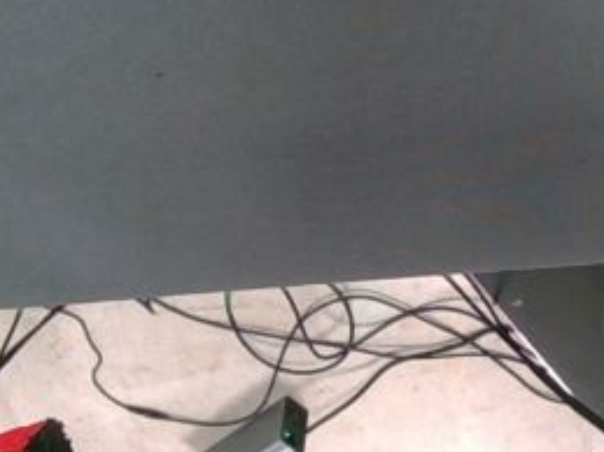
Comparing pixel 544,140 and pixel 507,322, the smaller distance from the camera belongs to pixel 544,140.
Taking depth into account, pixel 315,380 and pixel 544,140 are 122.9 centimetres apart.
Pixel 5,450 is at a depth of 8.8 centimetres.
